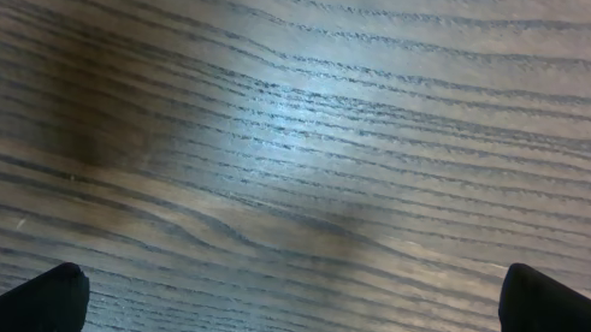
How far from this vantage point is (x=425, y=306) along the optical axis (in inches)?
6.19

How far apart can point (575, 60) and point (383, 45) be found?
0.084 m

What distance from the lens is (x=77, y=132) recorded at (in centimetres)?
11.9

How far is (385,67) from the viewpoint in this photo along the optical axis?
0.454 feet

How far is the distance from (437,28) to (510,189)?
7.1 cm

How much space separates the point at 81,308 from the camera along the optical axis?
9.4cm

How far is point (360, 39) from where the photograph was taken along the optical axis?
13.5cm

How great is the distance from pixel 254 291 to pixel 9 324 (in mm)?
81

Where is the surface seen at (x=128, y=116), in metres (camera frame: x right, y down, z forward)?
(-0.053, -0.016, 0.121)

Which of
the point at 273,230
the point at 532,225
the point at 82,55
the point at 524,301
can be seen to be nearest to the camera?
the point at 524,301

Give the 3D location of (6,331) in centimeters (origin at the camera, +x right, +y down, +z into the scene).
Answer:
(-5.1, 2.9, 6.9)

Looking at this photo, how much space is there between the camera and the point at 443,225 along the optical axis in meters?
0.154

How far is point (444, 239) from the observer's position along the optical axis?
15.5cm

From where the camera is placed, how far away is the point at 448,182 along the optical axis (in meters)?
0.151

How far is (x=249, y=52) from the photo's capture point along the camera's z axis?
12.7 centimetres

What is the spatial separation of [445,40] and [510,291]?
0.304ft

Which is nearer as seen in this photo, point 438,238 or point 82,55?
point 82,55

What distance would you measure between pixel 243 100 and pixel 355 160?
45 mm

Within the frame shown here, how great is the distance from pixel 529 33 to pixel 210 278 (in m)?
0.150

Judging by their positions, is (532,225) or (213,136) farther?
(532,225)

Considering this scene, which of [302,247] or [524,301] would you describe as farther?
[302,247]

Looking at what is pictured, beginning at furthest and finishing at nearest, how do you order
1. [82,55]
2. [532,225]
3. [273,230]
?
[532,225], [273,230], [82,55]

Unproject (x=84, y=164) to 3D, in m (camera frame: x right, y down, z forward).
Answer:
(-0.066, -0.001, 0.121)
